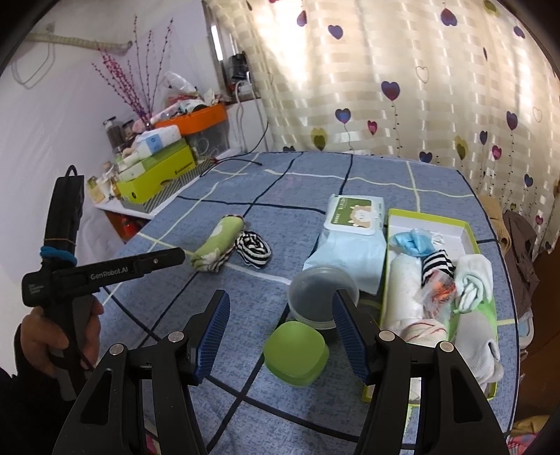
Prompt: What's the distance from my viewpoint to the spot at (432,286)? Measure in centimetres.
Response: around 17.9cm

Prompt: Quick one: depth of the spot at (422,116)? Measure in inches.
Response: around 17.6in

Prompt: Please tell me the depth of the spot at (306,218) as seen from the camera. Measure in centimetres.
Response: around 37.7cm

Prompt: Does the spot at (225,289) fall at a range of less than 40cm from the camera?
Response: yes

